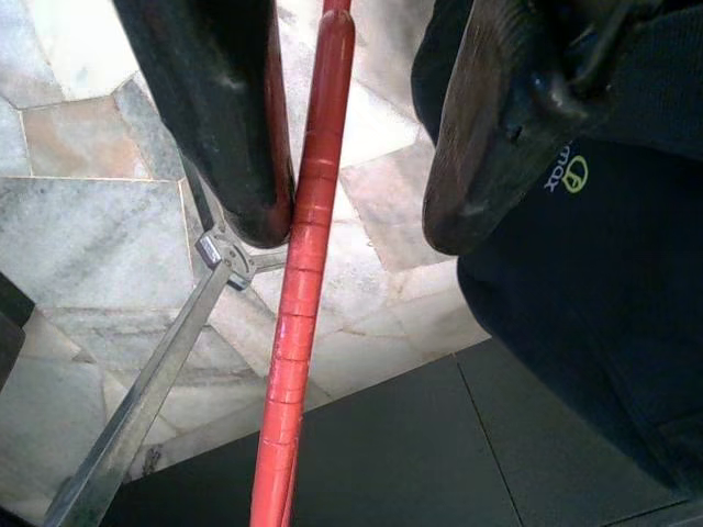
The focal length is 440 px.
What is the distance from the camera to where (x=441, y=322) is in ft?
3.029

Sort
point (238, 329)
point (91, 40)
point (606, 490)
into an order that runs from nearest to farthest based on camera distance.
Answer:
point (606, 490)
point (91, 40)
point (238, 329)

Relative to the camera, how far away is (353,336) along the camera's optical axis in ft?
3.031

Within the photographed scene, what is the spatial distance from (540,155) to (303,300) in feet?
0.196

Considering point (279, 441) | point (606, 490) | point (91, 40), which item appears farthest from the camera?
point (91, 40)

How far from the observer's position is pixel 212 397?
0.996 m

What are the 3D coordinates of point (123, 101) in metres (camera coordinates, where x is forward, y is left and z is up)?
(0.679, 0.362, 0.263)

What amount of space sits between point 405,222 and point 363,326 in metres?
0.245

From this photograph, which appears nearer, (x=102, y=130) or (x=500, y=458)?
(x=500, y=458)

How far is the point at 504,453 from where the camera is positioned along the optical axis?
49.3cm

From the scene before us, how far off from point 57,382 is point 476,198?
3.745 feet

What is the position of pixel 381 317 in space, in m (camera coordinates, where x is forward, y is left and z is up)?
(0.906, -0.060, -0.103)

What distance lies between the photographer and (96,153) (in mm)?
717

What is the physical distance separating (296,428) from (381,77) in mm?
688

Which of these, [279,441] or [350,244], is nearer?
[279,441]

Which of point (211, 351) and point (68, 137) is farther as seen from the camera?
point (211, 351)

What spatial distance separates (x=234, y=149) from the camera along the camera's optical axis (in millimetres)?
61

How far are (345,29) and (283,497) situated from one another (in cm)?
11.2

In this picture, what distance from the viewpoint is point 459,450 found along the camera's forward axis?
0.525 meters

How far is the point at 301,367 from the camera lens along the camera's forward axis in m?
0.099

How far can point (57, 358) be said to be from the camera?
0.925m

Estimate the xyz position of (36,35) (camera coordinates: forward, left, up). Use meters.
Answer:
(0.627, 0.460, 0.339)

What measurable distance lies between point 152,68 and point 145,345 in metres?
0.976
